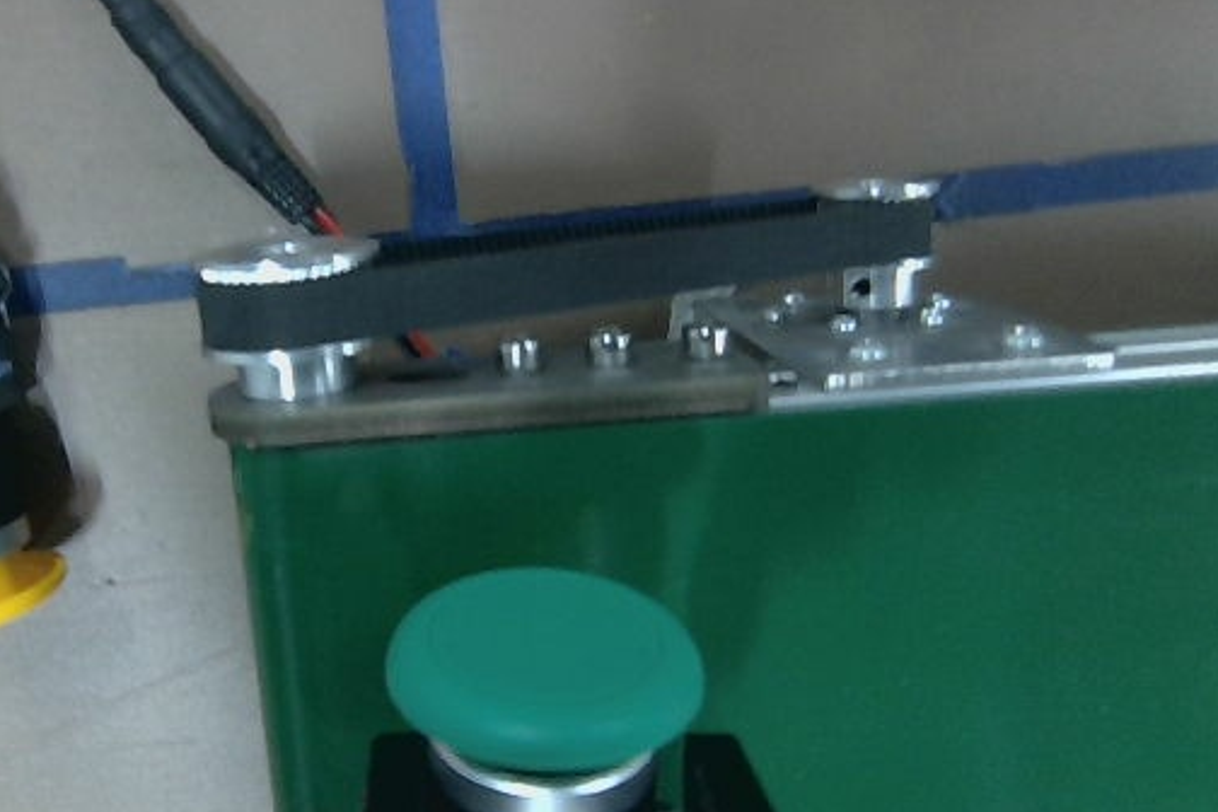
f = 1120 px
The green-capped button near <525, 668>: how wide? About 3.9 centimetres.
